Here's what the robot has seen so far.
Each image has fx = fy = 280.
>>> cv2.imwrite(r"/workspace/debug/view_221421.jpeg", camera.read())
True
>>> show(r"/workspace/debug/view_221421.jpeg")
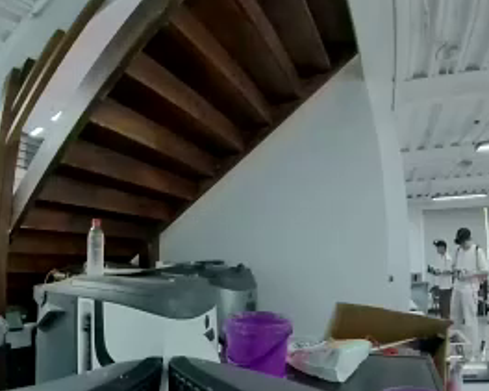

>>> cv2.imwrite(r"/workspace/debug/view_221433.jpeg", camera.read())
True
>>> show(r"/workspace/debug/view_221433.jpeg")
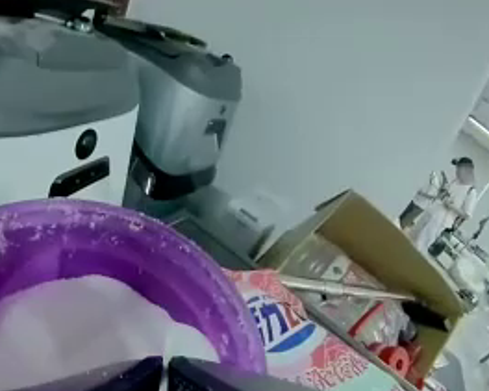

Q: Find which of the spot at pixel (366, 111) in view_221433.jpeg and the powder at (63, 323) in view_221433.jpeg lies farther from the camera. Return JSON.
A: {"estimate": "spot at pixel (366, 111) in view_221433.jpeg"}
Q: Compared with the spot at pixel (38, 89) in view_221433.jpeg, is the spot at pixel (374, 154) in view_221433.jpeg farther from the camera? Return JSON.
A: {"estimate": true}
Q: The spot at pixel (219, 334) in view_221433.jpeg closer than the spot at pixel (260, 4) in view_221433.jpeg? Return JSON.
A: {"estimate": true}
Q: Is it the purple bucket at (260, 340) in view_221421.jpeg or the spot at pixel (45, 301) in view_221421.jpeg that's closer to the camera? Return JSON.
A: {"estimate": "purple bucket at (260, 340) in view_221421.jpeg"}
